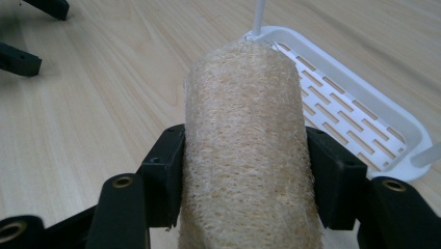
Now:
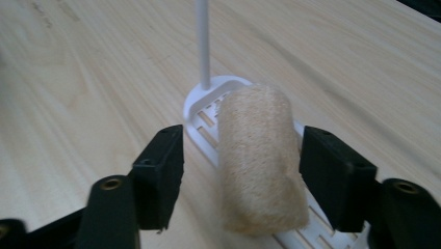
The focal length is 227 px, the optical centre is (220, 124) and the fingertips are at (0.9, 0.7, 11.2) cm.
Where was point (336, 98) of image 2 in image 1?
[373, 51]
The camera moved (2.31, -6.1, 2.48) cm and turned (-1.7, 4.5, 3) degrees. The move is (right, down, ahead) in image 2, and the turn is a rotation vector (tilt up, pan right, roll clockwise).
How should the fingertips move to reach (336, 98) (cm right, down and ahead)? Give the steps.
Same point in image 1: (373, 51)
Lens distortion: small
Corrected for the turn = (373, 51) rotated by (1.7, -4.5, -3) degrees = (346, 40)
Disparity in y = 40 - 98 = -58 px
Pixels from centre = 40 - 124 = -84 px
Depth = (focal length · move down - pixels from centre · move ahead) / disparity = (227 · (-6.1) - (-84) · 2.48) / (-58) = (-1384.7 - (-208.32)) / (-58) = -1176.38 / (-58) = 20.3 cm
Right of the camera = (x - centre x) · depth / focal length = (336 - 220) · 20.3 / 227 = 10.4 cm
Down from the camera = (y - centre y) · depth / focal length = (98 - 124) · 20.3 / 227 = -2.3 cm
From the fingertips = (right, down, depth) - fingertips = (10.4, -2.3, 20.3) - (0.9, 0.7, 11.2) = (9.5, -3.0, 9.1) cm
If I closed now, would that point be between the fingertips? no
